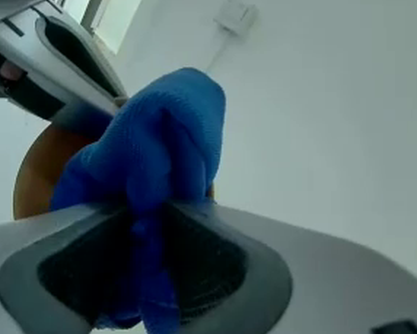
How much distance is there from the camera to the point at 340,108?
42.8 centimetres

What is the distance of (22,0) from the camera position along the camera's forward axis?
0.07 metres

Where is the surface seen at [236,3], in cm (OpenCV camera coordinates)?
(9.2, -38.4, 44.4)

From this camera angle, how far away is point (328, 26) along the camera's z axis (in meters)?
0.39

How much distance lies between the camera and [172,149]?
99mm

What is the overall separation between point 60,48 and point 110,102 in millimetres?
58

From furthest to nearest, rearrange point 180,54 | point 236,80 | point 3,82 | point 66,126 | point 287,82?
point 180,54
point 236,80
point 287,82
point 66,126
point 3,82

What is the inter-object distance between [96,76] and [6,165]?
0.47m

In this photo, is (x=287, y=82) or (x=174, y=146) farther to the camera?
(x=287, y=82)

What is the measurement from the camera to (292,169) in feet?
1.66

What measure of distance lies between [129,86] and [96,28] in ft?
3.59

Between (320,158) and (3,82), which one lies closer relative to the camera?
(3,82)

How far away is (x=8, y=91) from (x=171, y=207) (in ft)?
0.34

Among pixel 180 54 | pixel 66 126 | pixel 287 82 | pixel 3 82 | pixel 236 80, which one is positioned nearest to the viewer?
pixel 3 82

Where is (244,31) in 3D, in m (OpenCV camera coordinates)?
(0.104, -0.321, 0.478)

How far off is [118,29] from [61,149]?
1445 mm

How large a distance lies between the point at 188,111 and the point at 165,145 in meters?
0.02

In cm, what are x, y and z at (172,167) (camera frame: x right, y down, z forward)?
(-1.6, 0.0, 10.2)

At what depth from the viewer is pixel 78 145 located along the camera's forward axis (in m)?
0.12

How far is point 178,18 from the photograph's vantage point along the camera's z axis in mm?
549

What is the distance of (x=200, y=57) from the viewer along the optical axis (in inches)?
21.81

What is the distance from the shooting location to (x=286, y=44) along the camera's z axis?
44.4cm
